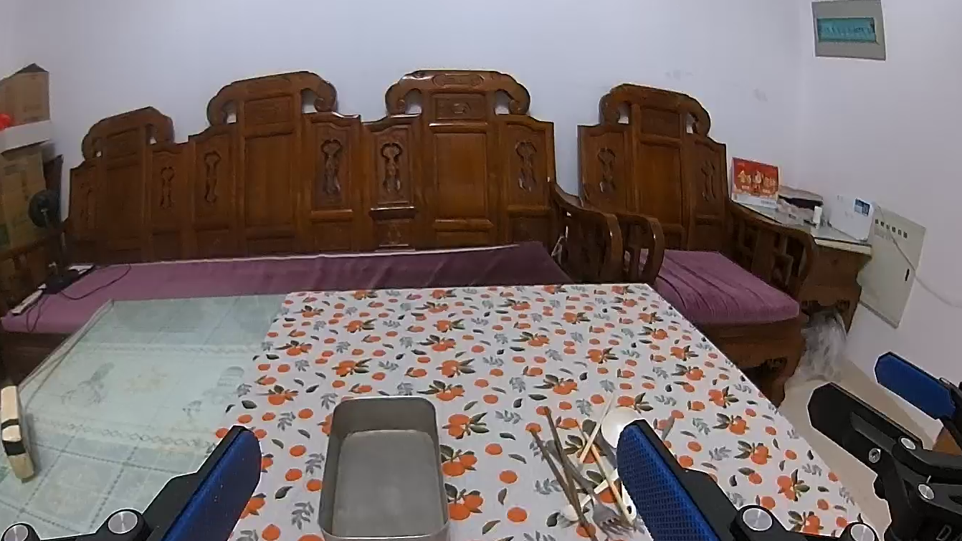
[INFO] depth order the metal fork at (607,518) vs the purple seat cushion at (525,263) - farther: purple seat cushion
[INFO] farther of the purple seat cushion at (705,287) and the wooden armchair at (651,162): wooden armchair
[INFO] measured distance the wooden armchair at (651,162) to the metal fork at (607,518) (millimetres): 1525
